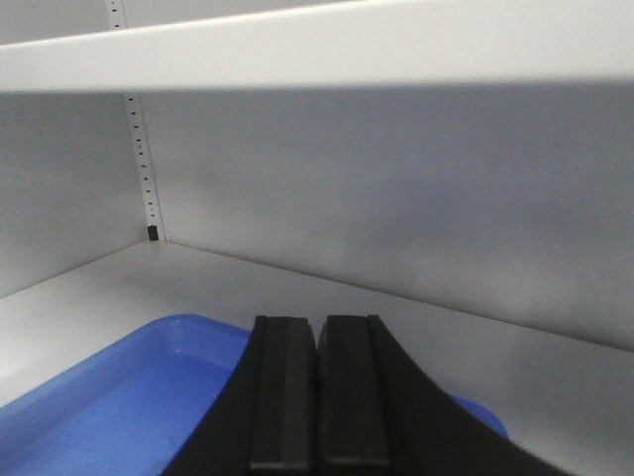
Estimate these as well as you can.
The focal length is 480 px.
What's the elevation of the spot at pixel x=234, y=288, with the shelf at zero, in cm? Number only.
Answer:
0.0
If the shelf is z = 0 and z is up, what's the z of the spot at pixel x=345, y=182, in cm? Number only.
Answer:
12.6
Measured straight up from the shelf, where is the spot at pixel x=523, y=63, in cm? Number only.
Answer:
26.8
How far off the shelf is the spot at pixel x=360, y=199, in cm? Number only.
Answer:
10.7
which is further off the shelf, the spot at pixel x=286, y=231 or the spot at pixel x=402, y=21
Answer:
spot at pixel x=402, y=21
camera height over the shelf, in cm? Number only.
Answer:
27.4
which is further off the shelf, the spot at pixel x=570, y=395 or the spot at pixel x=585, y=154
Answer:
spot at pixel x=585, y=154
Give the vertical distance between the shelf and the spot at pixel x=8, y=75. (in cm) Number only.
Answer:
27.1
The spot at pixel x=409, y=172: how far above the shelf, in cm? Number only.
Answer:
14.4
